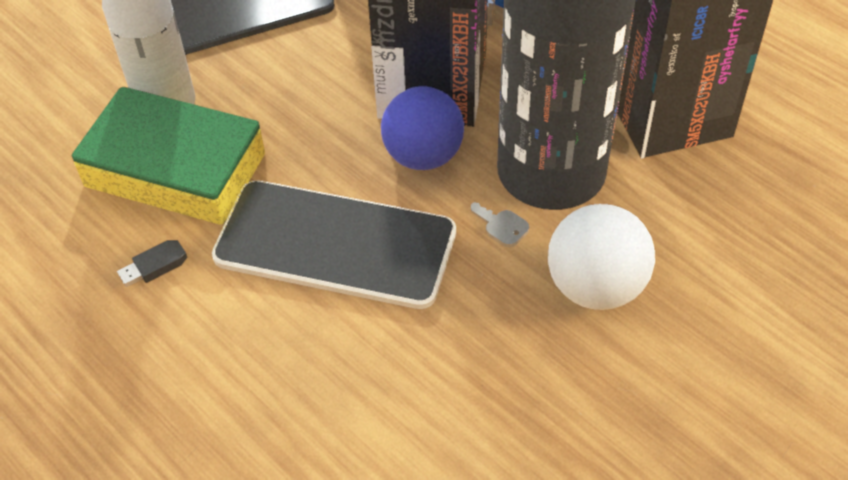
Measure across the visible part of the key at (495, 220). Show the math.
Actual size: about 4.3 cm
Endpoints: (471, 204), (522, 238)
Size in pixels = sqrt((522 - 471)^2 + (238 - 204)^2) = 61 px
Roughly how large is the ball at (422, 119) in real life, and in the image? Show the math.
Actual size: about 5.5 cm
Endpoints: (422, 87), (422, 169)
Size in pixels = 169 - 87 = 82 px
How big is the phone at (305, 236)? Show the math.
Actual size: about 15.0 cm
Endpoints: (226, 220), (445, 265)
Size in pixels = sqrt((445 - 226)^2 + (265 - 220)^2) = 224 px
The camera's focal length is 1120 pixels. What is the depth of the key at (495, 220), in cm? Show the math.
Distance from the camera = focal length * actual size / size in pixels = 1120 * 4.3 / 61 = 79.0 cm
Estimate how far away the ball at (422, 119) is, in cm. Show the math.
Distance from the camera = focal length * actual size / size in pixels = 1120 * 5.5 / 82 = 75.1 cm
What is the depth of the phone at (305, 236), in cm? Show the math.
Distance from the camera = focal length * actual size / size in pixels = 1120 * 15.0 / 224 = 75.0 cm
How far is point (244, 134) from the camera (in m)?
0.76
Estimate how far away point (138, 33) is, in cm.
74.5
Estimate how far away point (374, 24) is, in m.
0.74
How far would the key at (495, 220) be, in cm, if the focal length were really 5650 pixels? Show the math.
Distance from the camera = focal length * actual size / size in pixels = 5650 * 4.3 / 61 = 398.3 cm
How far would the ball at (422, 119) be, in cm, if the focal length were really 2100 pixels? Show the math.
Distance from the camera = focal length * actual size / size in pixels = 2100 * 5.5 / 82 = 140.9 cm
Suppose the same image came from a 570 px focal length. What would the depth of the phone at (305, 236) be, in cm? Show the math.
Distance from the camera = focal length * actual size / size in pixels = 570 * 15.0 / 224 = 38.2 cm
